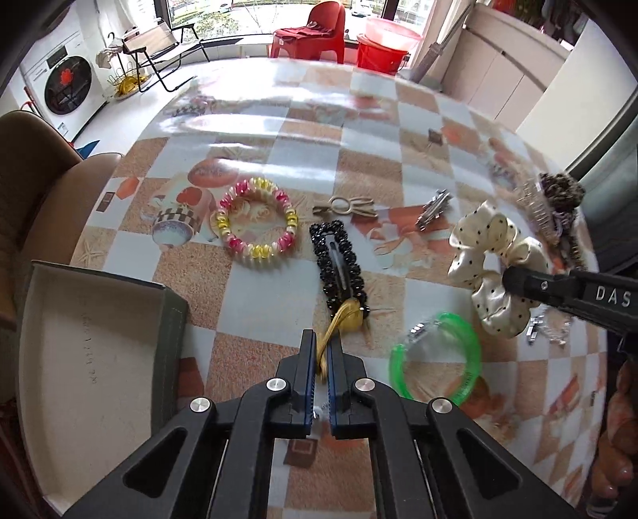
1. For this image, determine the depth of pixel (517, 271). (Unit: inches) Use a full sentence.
From where the picture was taken, pixel (517, 271) is about 5.2 inches away.
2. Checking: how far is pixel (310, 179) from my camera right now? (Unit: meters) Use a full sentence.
Relative to the camera, pixel (310, 179) sits at a depth of 0.212 meters.
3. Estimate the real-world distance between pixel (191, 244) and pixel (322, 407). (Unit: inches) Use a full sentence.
The Euclidean distance from pixel (191, 244) to pixel (322, 407) measures 6.3 inches.
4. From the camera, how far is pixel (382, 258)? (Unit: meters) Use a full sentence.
In this image, the depth of pixel (382, 258) is roughly 0.192 meters.
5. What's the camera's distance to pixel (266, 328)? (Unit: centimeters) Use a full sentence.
From the viewpoint of this photo, pixel (266, 328) is 16.5 centimeters away.
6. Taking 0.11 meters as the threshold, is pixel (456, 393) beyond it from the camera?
Yes
